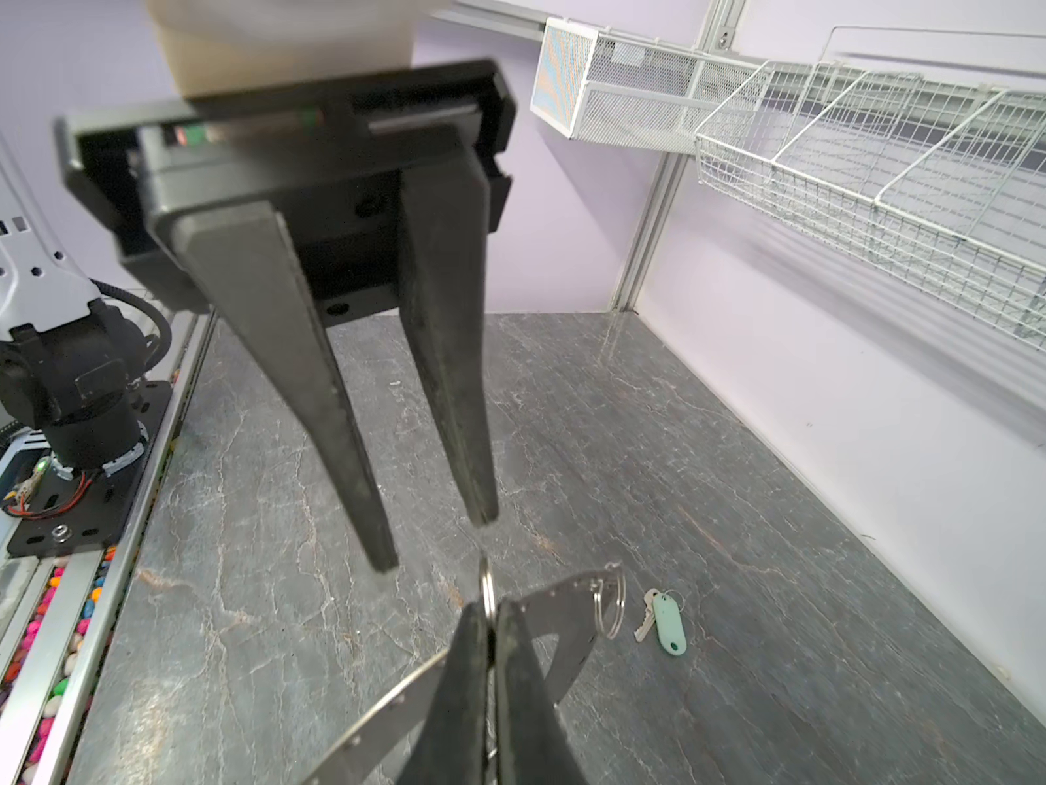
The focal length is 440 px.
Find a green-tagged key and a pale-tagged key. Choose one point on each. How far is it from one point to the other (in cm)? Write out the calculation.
Green-tagged key: at (671, 630), depth ~ 37.7 cm
Pale-tagged key: at (648, 598), depth ~ 39.8 cm
Offset across the image ~ 2.0 cm
Depth offset = 39.8 - 37.7 = 2.1 cm
Distance = sqrt(offset across the image**2 + depth offset**2) = sqrt(2.0**2 + 2.1**2) = 2.9 cm
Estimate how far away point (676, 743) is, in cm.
31.5
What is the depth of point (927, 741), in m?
0.341
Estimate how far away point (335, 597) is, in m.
0.358
